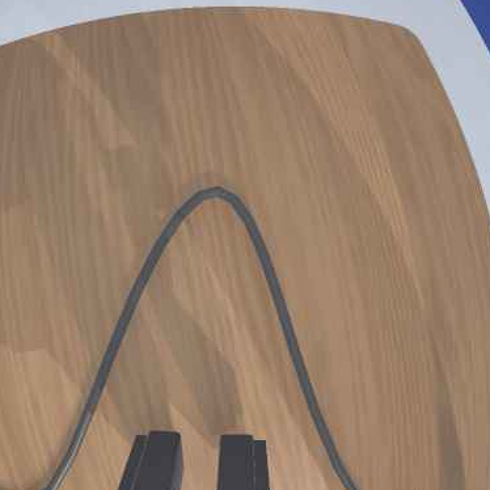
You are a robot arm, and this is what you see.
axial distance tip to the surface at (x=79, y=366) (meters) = 0.013
